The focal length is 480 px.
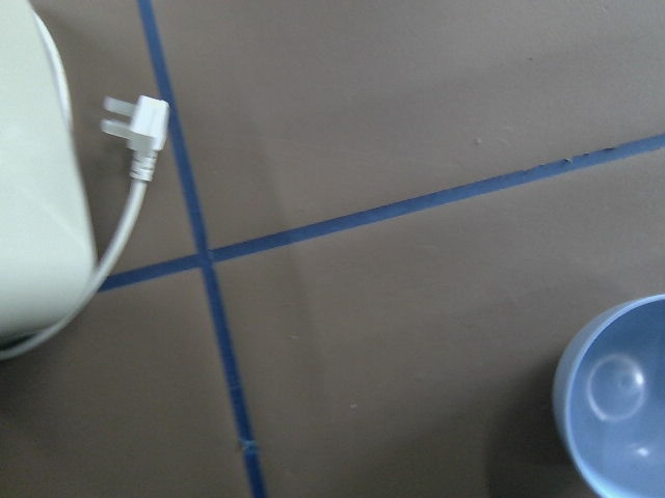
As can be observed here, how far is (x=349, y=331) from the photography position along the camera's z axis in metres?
0.340

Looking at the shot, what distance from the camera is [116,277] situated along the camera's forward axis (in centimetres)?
33.9

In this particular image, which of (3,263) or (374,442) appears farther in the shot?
(374,442)

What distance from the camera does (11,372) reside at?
1.097ft

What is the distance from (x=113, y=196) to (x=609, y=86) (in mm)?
363

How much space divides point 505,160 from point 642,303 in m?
0.128

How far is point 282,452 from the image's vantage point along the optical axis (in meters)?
0.335

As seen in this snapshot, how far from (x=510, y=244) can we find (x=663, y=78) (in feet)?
0.547

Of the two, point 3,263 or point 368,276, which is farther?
point 368,276

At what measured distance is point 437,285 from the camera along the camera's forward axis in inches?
13.47

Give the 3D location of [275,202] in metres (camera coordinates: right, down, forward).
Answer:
(-0.041, -0.035, 0.343)

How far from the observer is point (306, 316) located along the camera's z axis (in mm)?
340

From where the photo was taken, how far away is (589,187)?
34.7 cm

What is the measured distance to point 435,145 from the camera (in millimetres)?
346

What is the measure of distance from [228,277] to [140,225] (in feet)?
0.235

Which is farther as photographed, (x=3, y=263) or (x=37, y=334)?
(x=37, y=334)

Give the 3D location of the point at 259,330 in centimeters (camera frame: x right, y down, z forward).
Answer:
(-5.2, 5.5, 33.9)

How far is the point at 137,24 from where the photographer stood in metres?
0.345

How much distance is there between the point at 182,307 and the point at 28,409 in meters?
0.127

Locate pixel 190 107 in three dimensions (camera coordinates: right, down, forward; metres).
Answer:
(-0.101, -0.103, 0.344)

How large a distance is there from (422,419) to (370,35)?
0.276m
